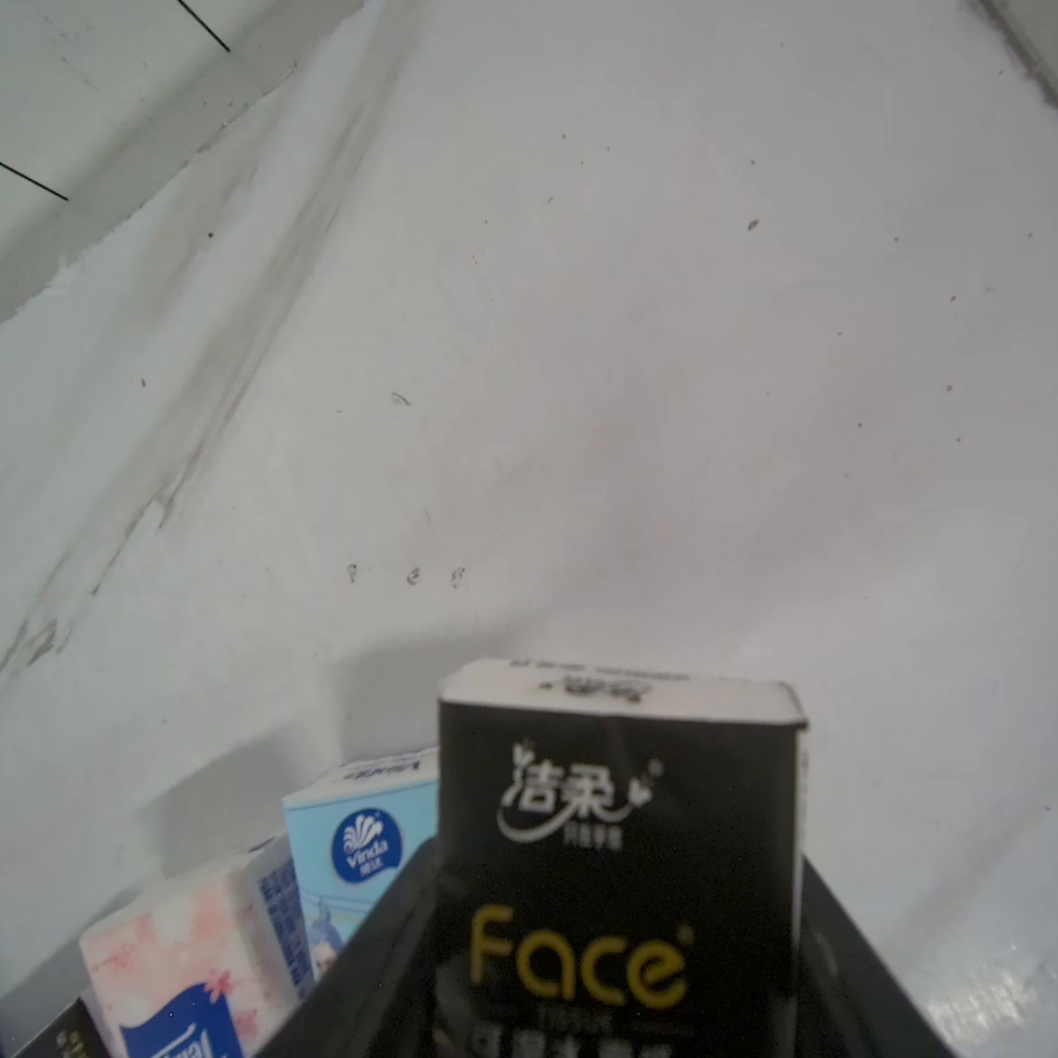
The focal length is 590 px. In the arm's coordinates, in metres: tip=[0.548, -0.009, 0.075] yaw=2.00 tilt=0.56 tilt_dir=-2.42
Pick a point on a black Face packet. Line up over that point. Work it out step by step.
Black Face packet: at (616, 824)
Going straight down, the gripper lands at: (612, 867)
Gap right in the image ≈ 0.006 m
Gap up in the image ≈ 0.017 m
Image right, in the arm's axes = (cos(yaw), sin(yaw)) = (cos(2.00), sin(2.00)) = (-0.416, 0.909)
Image up, in the arm's axes = (-sin(yaw), cos(yaw)) = (-0.909, -0.416)
Move = gap right · image right + gap up · image up = 0.006 · (-0.416, 0.909) + 0.017 · (-0.909, -0.416) = (-0.018, -0.002) m
New position = tip + move = (0.548, -0.009) + (-0.018, -0.002) = (0.530, -0.011) m
Length of the move = √((-0.018)² + (-0.002)²) = 0.018 m
Lined up before the move (within 0.02 m)? 0.018 < 0.02, so yes
